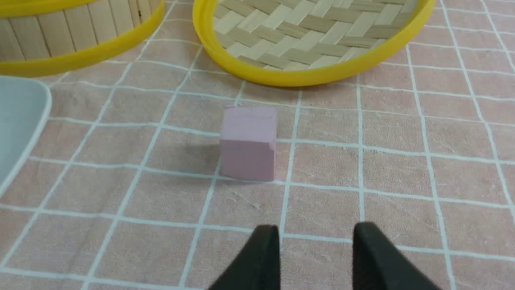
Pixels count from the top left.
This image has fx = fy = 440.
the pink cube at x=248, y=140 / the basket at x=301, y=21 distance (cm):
19.6
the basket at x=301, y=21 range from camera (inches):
16.7
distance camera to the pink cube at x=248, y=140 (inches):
10.6
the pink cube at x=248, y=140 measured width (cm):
3.4
